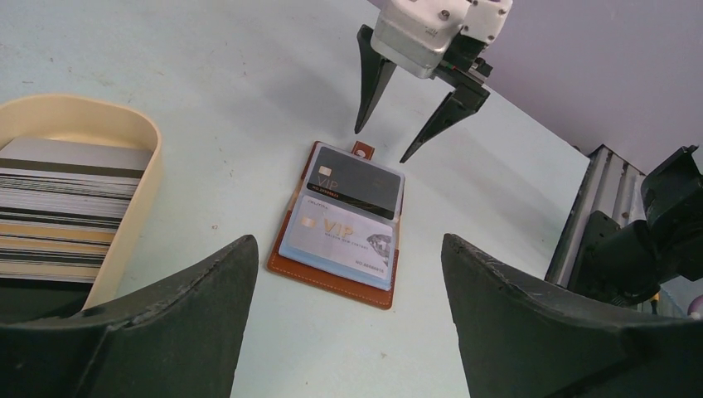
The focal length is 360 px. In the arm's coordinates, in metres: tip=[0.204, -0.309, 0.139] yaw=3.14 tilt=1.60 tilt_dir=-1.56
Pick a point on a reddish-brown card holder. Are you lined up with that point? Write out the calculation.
Reddish-brown card holder: at (332, 279)
Where the gripper would land if it went straight down: (288, 347)
Error right in the image: about 0.027 m
Error up in the image: about 0.053 m
Image right, in the arm's axes = (cos(yaw), sin(yaw)) = (cos(3.14), sin(3.14)) = (-1.000, 0.002)
Image up, in the arm's axes = (-sin(yaw), cos(yaw)) = (-0.002, -1.000)
Move = error right * image right + error up * image up = 0.027 * (-1.000, 0.002) + 0.053 * (-0.002, -1.000) = (-0.027, -0.053) m
New position = tip + move = (0.204, -0.309) + (-0.027, -0.053) = (0.177, -0.362) m
Distance to move = sqrt((-0.027)^2 + (-0.053)^2) = 0.059 m
Lined up (within 0.02 m)? 0.059 >= 0.02, so no
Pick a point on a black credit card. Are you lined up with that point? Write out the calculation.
Black credit card: at (351, 185)
Where the gripper would land if it went straight down: (288, 347)
Error right in the image: about 0.040 m
Error up in the image: about 0.148 m
Image right, in the arm's axes = (cos(yaw), sin(yaw)) = (cos(3.14), sin(3.14)) = (-1.000, 0.002)
Image up, in the arm's axes = (-sin(yaw), cos(yaw)) = (-0.002, -1.000)
Move = error right * image right + error up * image up = 0.040 * (-1.000, 0.002) + 0.148 * (-0.002, -1.000) = (-0.040, -0.148) m
New position = tip + move = (0.204, -0.309) + (-0.040, -0.148) = (0.164, -0.457) m
Distance to move = sqrt((-0.040)^2 + (-0.148)^2) = 0.153 m
Lined up (within 0.02 m)? 0.153 >= 0.02, so no
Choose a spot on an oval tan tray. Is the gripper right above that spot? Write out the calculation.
Oval tan tray: at (125, 124)
Where the gripper would land if it went straight down: (288, 347)
Error right in the image: about -0.151 m
Error up in the image: about 0.141 m
Image right, in the arm's axes = (cos(yaw), sin(yaw)) = (cos(3.14), sin(3.14)) = (-1.000, 0.002)
Image up, in the arm's axes = (-sin(yaw), cos(yaw)) = (-0.002, -1.000)
Move = error right * image right + error up * image up = -0.151 * (-1.000, 0.002) + 0.141 * (-0.002, -1.000) = (0.151, -0.141) m
New position = tip + move = (0.204, -0.309) + (0.151, -0.141) = (0.355, -0.450) m
Distance to move = sqrt(0.151^2 + (-0.141)^2) = 0.207 m
Lined up (within 0.02 m)? 0.207 >= 0.02, so no
